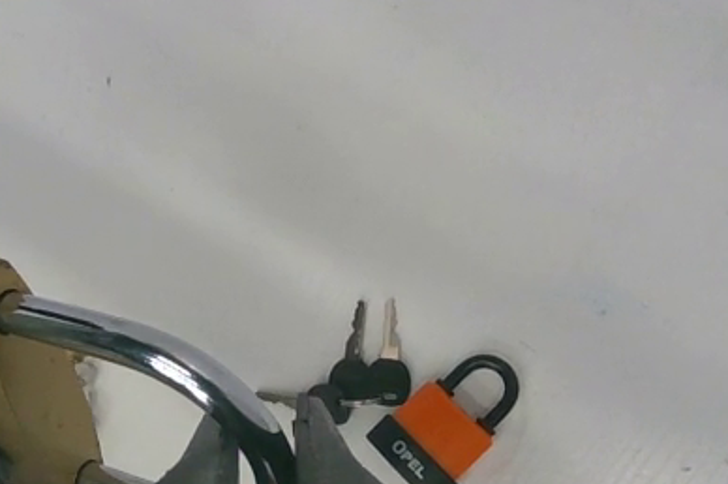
How far is the key seen at (391, 378) from me, looking through this camera?
[1] 200mm
[2] 363mm

[2] 363mm

Need to know how long the padlock seen at (432, 439) is before moving on.
[1] 71mm
[2] 107mm

[1] 71mm

How wide must the gripper open to fit around the padlock seen at (432, 439)?
[1] 4mm
[2] 19mm
[3] 9mm
[4] 41mm

[4] 41mm

I'd like the distance from the camera to the padlock seen at (432, 439).
[1] 147mm
[2] 223mm
[3] 338mm
[4] 512mm

[3] 338mm

